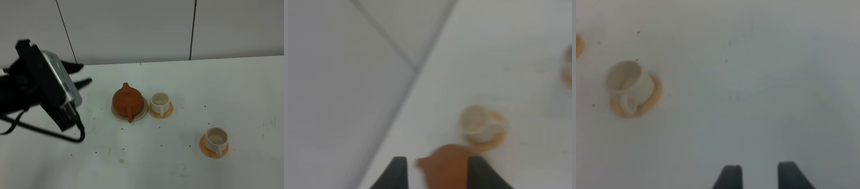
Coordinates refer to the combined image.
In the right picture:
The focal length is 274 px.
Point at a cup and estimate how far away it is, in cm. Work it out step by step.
Pixel: (623, 78)
Edges: (612, 67), (644, 101)
Size in the image = sqrt((644 - 612)^2 + (101 - 67)^2) = 47 px
Actual size: about 6.0 cm
Distance = focal length * actual size / size in the image = 274 * 6.0 / 47 = 35.0 cm
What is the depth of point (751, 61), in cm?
40.5
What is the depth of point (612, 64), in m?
0.426
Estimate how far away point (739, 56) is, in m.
0.412
